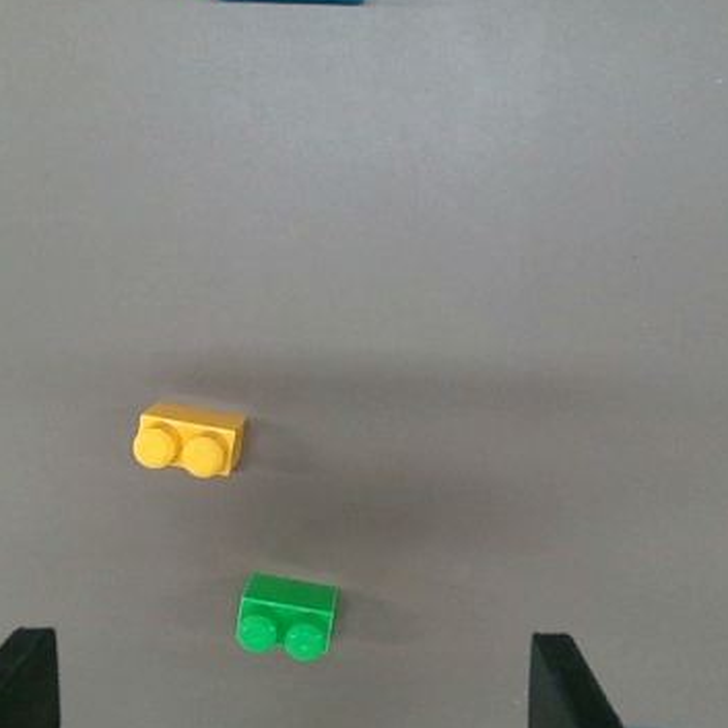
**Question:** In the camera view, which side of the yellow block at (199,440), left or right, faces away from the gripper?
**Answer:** Left

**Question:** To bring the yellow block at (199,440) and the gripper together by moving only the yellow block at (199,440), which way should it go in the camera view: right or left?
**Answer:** Right

